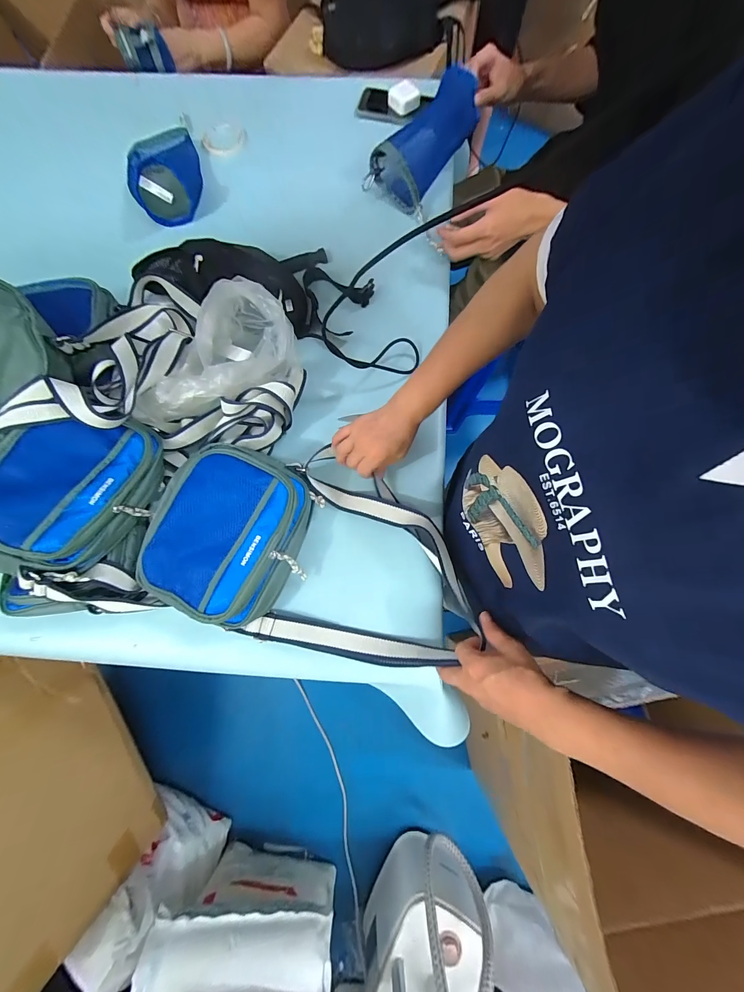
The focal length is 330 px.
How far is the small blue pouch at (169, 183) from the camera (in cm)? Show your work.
Endpoints: (168, 129), (168, 227)
Actual span ≈ 18.9 cm
Apparent span = 227 - 129 = 98 px
Distance from the camera = focal length × actual span / apparent span = 330 × 18.9 / 98 = 63.6 cm
